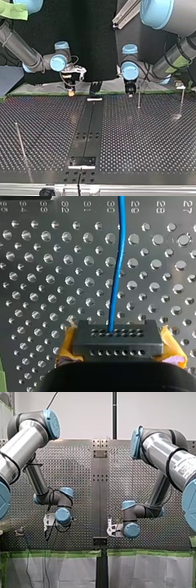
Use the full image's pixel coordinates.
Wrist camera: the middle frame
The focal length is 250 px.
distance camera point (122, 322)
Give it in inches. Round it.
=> I'd estimate 9 inches.
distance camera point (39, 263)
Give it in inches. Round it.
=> I'd estimate 9 inches.
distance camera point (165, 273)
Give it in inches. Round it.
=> I'd estimate 8 inches.
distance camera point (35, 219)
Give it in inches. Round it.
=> I'd estimate 9 inches.
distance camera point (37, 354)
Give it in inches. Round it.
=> I'd estimate 11 inches.
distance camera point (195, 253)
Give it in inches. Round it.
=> I'd estimate 8 inches.
